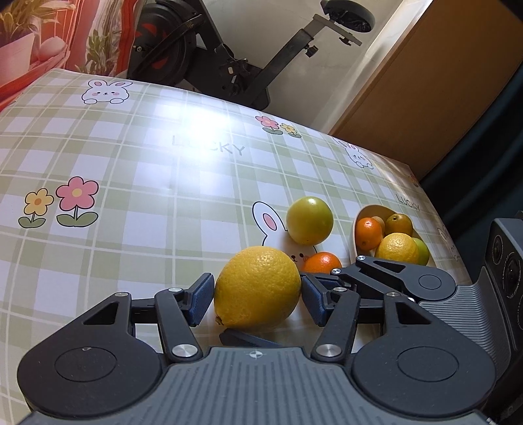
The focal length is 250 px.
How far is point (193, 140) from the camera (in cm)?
26.7
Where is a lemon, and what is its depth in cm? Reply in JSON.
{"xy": [257, 289], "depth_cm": 13.1}
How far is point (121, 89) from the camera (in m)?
0.275
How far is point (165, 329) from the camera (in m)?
0.070
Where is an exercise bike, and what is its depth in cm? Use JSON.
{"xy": [166, 55], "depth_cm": 82.9}
